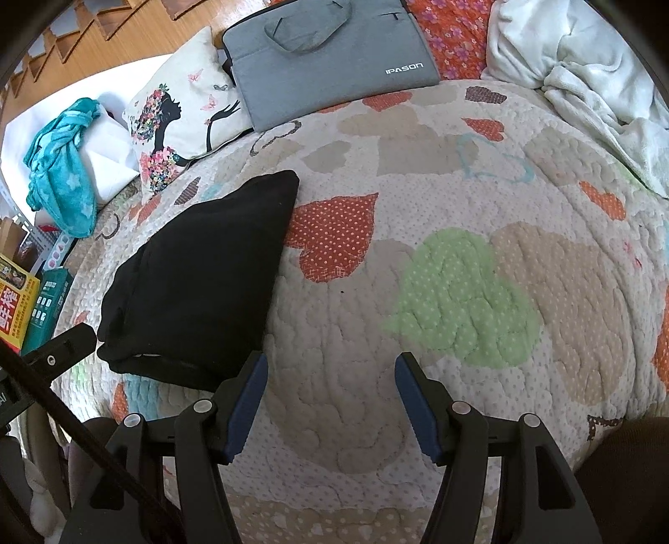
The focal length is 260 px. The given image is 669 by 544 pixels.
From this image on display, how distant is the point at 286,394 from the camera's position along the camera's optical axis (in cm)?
13.8

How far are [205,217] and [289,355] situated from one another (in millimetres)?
140

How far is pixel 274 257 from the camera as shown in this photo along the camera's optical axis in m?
0.186

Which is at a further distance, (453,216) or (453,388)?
(453,216)

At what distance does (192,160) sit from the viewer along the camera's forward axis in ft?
1.569

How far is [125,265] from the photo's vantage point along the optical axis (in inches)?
8.73

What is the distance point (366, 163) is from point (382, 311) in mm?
171

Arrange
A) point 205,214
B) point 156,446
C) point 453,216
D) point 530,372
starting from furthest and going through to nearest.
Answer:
point 205,214 → point 453,216 → point 530,372 → point 156,446

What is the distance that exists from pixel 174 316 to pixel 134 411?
0.157m

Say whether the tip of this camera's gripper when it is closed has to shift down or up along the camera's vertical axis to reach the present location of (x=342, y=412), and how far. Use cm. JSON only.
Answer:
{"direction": "down", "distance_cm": 2.8}

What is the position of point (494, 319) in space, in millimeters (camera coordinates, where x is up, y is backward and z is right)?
(-17, -119, 89)

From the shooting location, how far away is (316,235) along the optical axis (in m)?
0.202

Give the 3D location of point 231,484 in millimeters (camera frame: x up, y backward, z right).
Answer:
(-126, -120, -63)

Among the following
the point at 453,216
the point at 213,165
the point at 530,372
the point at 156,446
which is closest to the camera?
the point at 156,446

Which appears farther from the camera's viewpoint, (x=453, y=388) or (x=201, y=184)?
(x=201, y=184)

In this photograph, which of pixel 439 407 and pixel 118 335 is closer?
pixel 439 407

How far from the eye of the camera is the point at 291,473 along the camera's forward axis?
11.4 cm

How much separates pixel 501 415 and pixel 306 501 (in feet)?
0.361

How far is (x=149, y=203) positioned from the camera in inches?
19.13

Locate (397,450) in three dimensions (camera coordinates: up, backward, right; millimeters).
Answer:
(-79, -105, 33)

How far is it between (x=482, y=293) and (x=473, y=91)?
1.264 feet

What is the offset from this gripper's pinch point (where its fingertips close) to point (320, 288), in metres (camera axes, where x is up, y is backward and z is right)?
(0.036, -0.042, -0.007)

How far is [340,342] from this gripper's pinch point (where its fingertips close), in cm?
1.8

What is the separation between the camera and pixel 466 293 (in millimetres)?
134

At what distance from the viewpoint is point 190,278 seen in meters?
0.162

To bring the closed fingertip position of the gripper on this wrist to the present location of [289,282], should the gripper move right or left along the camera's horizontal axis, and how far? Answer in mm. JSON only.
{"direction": "left", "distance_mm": 31}

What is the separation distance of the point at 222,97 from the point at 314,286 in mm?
507
